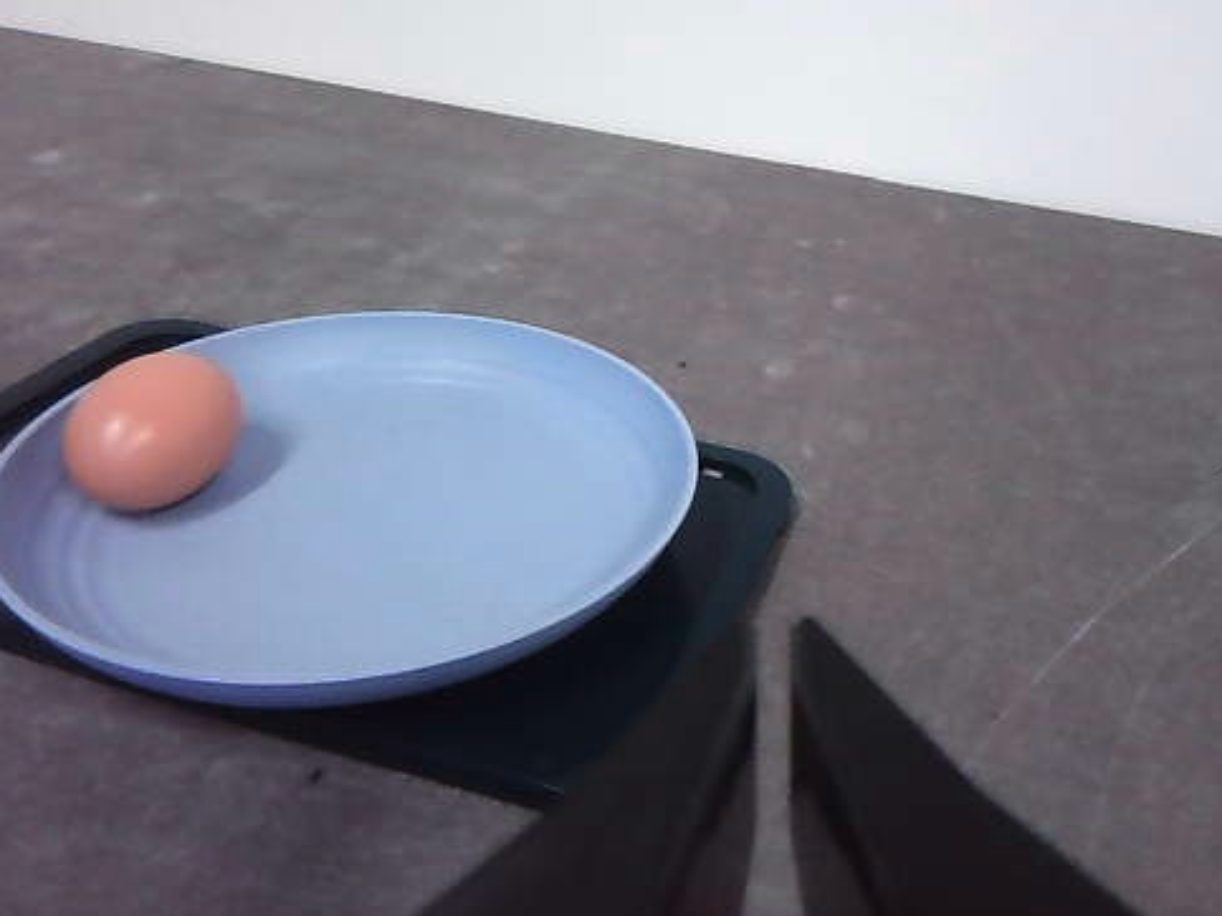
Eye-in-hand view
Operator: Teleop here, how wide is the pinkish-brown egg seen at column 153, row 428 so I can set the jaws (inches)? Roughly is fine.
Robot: roughly 2in
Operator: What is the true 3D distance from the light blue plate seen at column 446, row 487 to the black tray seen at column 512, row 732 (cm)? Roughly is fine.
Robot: roughly 11cm
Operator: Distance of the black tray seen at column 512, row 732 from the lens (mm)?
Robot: roughly 292mm
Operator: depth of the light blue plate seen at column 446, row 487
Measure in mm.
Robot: roughly 374mm
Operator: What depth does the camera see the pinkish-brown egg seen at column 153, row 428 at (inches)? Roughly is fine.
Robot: roughly 13in
